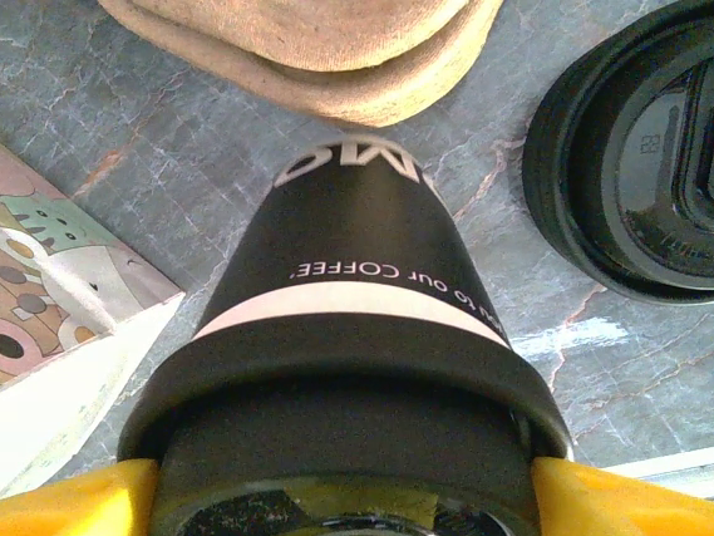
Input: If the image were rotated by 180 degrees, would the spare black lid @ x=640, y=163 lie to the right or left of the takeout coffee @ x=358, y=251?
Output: Left
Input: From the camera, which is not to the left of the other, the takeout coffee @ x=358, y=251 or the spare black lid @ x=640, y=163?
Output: The spare black lid
